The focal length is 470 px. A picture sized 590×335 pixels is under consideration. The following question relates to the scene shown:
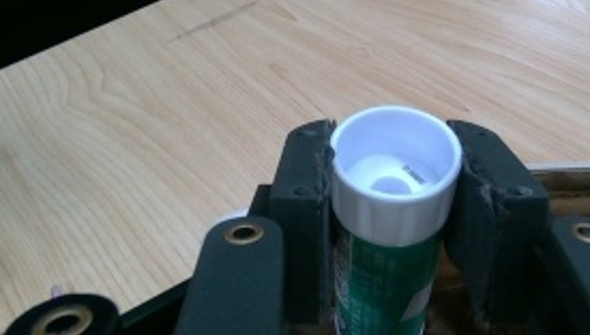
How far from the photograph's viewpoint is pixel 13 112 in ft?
1.187

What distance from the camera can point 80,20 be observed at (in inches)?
39.24

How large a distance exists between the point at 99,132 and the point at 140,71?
65mm

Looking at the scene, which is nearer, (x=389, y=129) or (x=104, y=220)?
(x=389, y=129)

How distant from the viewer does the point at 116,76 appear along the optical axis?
376 mm

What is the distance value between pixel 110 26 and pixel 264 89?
0.180 m

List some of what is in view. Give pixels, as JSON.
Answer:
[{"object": "glue stick", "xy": [393, 196]}]

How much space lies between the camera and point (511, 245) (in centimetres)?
7.2

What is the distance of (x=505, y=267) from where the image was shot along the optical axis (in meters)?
0.073

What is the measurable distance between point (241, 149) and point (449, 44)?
7.09 inches

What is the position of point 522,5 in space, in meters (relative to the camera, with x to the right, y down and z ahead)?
(0.194, -0.138, 0.368)

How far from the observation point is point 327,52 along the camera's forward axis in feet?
1.180

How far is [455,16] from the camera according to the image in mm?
371

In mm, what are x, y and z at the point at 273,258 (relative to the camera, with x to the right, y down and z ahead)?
(-3, 12, 66)

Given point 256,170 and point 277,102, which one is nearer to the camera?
point 256,170

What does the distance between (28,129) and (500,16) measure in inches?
14.54

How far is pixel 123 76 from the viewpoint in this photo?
374 mm

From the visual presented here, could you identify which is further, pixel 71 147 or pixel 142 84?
pixel 142 84
